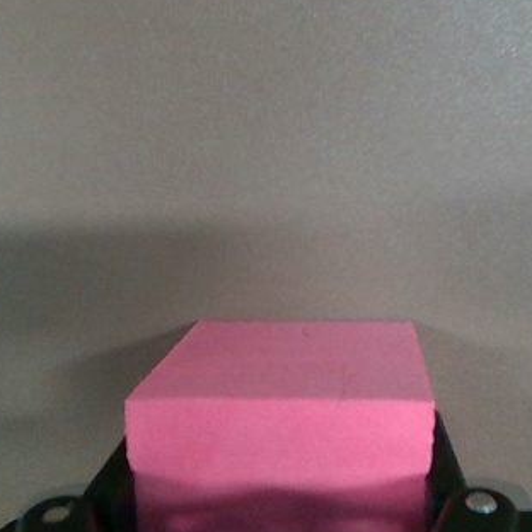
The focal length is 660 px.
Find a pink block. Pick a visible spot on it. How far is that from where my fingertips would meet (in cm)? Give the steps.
Where the fingertips would meet: pixel (289, 437), depth ≈ 16.4 cm
Pink block: pixel (282, 433), depth ≈ 12.5 cm
Ahead = object depth - fingertip depth = 12.5 - 16.4 = -3.9 cm
Right of the fingertips ≈ 0.1 cm
Down from the fingertips ≈ -1.5 cm
Distance = √(ahead² + right² + down²) = √((-3.9)² + 0.1² + (-1.5)²) = 4.2 cm
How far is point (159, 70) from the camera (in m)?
0.18
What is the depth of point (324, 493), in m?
0.13
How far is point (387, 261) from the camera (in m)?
0.18
